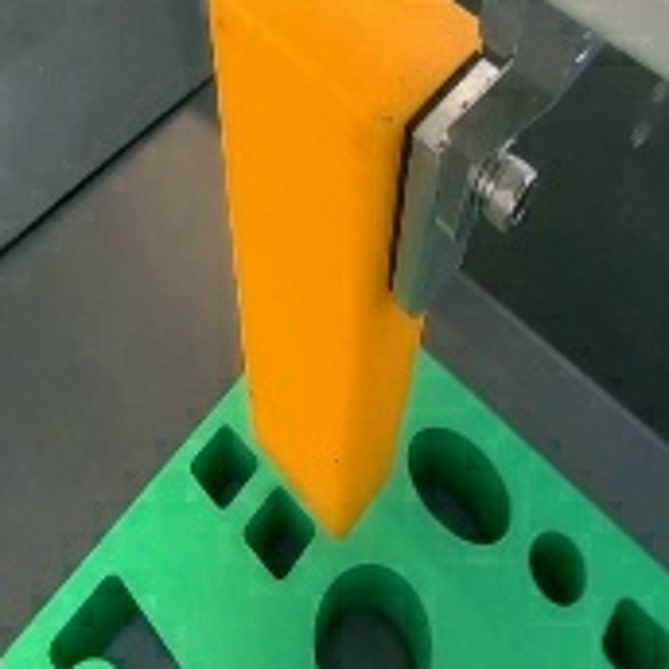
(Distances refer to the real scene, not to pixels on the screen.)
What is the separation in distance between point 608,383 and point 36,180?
411mm

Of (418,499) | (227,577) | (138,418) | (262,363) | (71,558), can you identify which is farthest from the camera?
(138,418)

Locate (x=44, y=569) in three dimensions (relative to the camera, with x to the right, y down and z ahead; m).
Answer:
(-0.160, 0.098, 0.328)

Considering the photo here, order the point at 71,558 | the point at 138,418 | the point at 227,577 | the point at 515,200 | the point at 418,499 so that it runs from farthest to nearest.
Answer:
the point at 138,418, the point at 71,558, the point at 418,499, the point at 227,577, the point at 515,200

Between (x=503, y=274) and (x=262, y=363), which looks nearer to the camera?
(x=262, y=363)

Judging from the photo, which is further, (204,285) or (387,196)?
(204,285)

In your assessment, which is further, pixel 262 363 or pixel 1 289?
pixel 1 289

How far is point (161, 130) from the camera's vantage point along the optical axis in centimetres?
48.7

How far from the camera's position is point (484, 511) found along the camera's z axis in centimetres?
33.8

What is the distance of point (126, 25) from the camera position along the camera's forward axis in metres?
0.48

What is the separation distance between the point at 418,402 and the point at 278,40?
22.8 centimetres

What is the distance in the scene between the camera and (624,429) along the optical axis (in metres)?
0.38

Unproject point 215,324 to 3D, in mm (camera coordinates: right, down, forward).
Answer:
(-80, -5, 403)

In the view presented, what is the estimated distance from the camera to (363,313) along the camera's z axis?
0.487 ft

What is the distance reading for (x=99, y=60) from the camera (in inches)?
18.27

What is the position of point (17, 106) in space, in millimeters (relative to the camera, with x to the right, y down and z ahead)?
(-234, -126, 431)

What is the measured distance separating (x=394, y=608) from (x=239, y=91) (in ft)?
0.78

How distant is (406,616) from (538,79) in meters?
0.24

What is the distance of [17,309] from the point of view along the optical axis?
40.5 cm

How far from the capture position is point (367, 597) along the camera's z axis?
319 mm

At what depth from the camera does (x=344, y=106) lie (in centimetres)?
11.4

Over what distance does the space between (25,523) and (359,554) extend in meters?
0.20

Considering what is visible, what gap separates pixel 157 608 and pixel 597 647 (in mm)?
198
